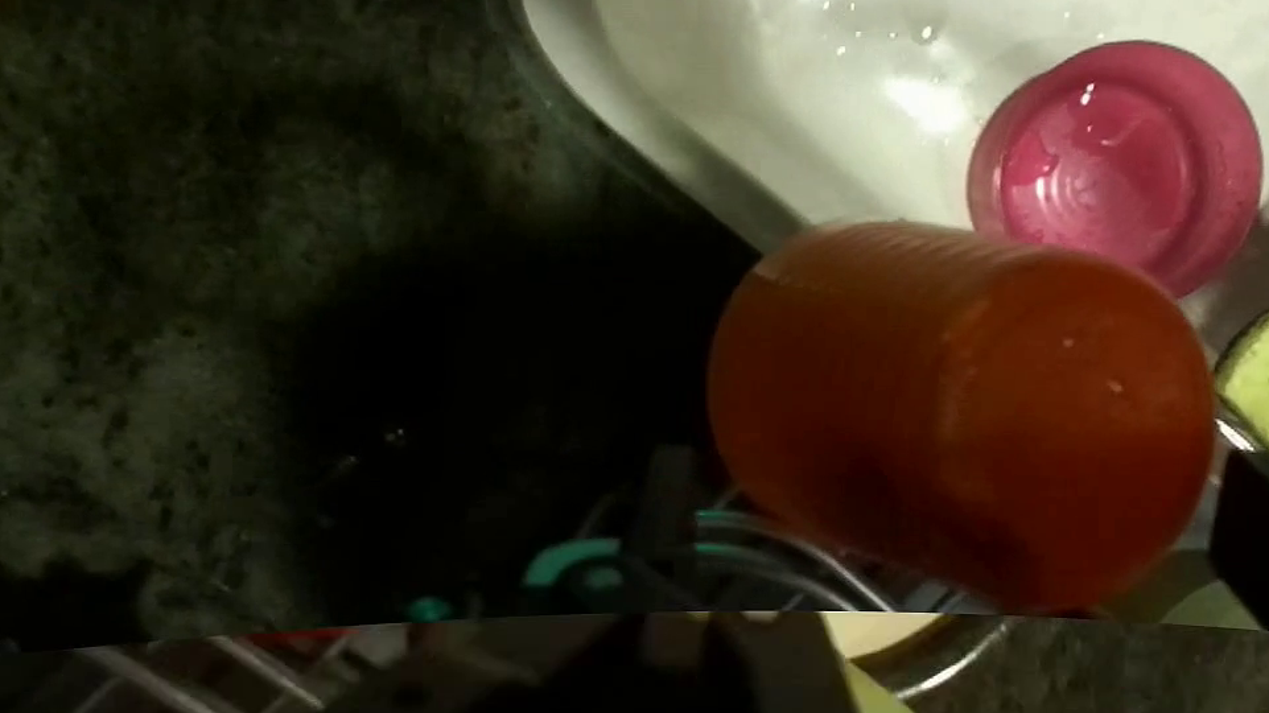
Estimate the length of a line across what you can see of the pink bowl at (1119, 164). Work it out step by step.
Physical size ≈ 12.7 cm
Edge pixels: (995, 111), (1259, 201)
Size in the image = √((1259 - 995)² + (201 - 111)²) = 279 px
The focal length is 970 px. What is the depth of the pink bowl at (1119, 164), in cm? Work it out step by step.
Distance = focal length × physical size / size in the image = 970 × 12.7 / 279 = 44.2 cm
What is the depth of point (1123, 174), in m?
0.477
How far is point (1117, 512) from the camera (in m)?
0.149
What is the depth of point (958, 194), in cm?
48.0
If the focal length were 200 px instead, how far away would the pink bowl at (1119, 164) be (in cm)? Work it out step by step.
Distance = focal length × physical size / size in the image = 200 × 12.7 / 279 = 9.1 cm
